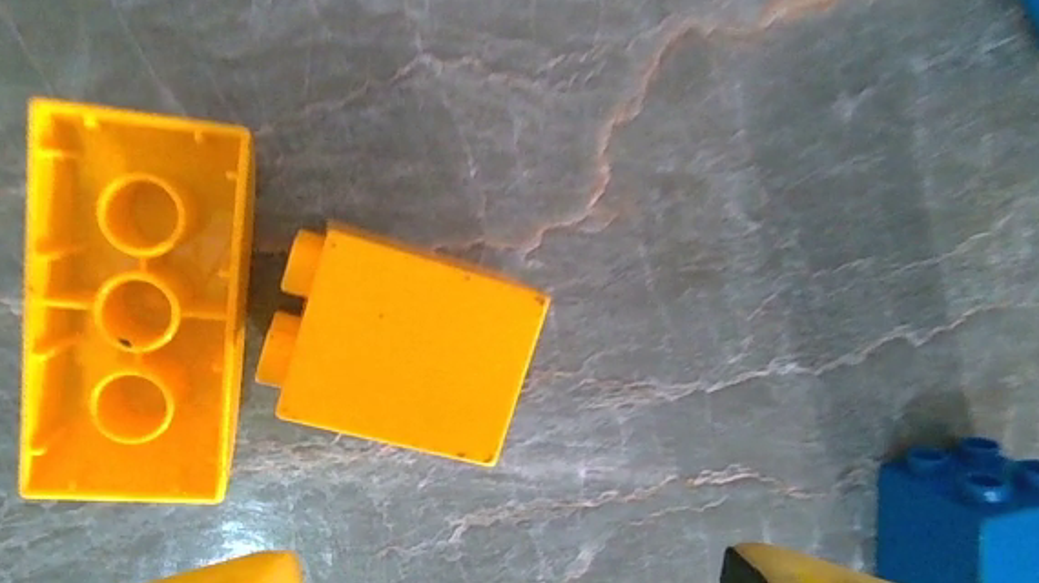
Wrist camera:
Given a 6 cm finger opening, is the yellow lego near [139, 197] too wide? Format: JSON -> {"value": false}
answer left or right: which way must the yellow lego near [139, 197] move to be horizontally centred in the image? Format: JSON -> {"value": "right"}
